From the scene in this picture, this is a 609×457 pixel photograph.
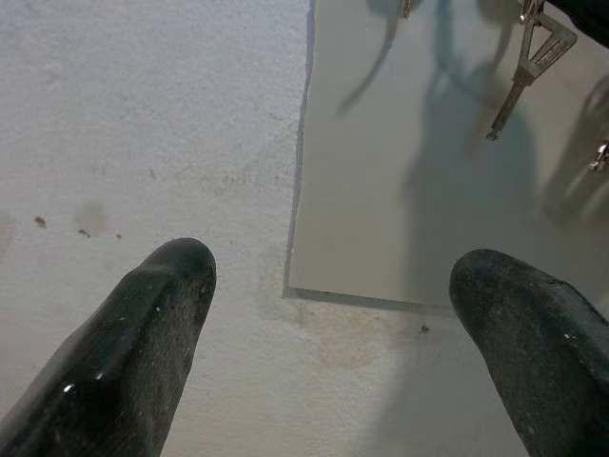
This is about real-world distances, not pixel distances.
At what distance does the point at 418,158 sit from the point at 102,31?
8.21 inches

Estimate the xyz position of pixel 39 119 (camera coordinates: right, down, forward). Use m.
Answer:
(-0.178, -0.073, 0.252)

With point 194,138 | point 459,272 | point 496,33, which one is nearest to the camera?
point 459,272

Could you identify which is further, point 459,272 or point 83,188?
point 83,188

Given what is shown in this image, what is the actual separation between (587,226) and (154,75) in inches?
10.77

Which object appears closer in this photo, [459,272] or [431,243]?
[459,272]

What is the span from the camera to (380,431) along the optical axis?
0.267m

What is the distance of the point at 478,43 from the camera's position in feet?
0.683

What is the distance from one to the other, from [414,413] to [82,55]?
32.0 centimetres

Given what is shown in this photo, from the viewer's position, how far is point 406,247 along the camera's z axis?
23.6 centimetres

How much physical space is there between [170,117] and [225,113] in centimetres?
3.6

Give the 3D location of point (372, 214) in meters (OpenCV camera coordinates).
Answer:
(0.040, -0.009, 0.235)

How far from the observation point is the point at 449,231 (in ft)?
0.757

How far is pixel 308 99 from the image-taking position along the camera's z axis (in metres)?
0.226

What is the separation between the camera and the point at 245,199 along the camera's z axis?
9.65 inches

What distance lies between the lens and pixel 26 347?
0.960 ft

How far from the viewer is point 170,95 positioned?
0.780 feet

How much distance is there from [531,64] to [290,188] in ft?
0.496

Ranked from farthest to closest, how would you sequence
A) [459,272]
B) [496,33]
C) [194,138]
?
1. [194,138]
2. [496,33]
3. [459,272]

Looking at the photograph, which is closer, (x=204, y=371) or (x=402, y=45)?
(x=402, y=45)

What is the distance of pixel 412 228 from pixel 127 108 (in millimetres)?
194

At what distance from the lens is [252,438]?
0.928 feet

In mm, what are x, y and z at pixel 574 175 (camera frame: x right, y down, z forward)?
(151, -30, 215)
